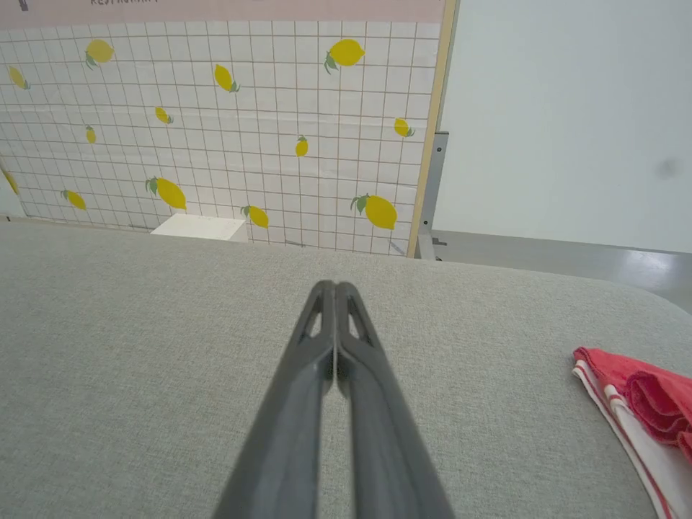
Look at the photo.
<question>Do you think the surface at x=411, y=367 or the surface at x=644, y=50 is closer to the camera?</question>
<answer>It looks like the surface at x=411, y=367 is nearer.</answer>
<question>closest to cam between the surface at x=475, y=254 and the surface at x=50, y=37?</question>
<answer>The surface at x=50, y=37, by the look of it.</answer>
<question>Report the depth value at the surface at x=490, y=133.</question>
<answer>The surface at x=490, y=133 sits about 0.947 m away.</answer>
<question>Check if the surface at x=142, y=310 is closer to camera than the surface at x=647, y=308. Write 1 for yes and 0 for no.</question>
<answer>1</answer>
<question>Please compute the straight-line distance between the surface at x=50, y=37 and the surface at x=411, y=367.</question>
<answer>I'd say 1.118 m.</answer>
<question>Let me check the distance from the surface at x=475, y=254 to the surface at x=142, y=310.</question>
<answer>I'd say 1.010 m.</answer>
